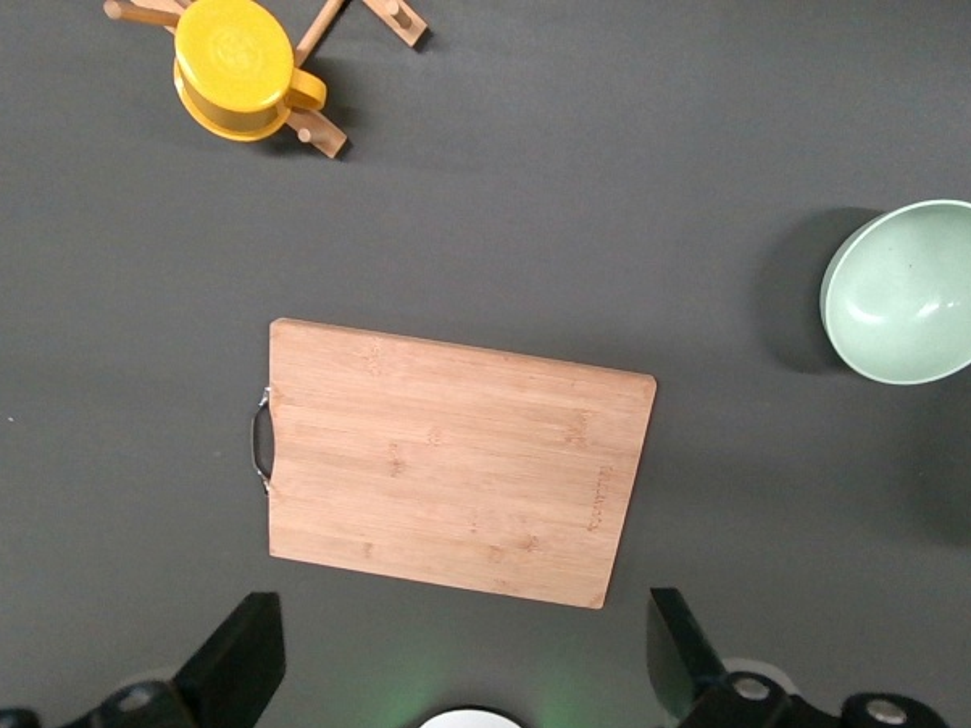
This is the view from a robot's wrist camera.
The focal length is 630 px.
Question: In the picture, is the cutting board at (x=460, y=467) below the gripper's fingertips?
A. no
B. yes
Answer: A

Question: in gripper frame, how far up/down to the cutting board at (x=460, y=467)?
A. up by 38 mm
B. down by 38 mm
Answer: B

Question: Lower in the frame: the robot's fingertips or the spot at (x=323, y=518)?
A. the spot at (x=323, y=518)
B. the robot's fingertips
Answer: B

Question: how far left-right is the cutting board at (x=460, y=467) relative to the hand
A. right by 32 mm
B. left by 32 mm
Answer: B

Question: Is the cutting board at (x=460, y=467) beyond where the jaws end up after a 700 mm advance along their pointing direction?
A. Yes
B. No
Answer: B

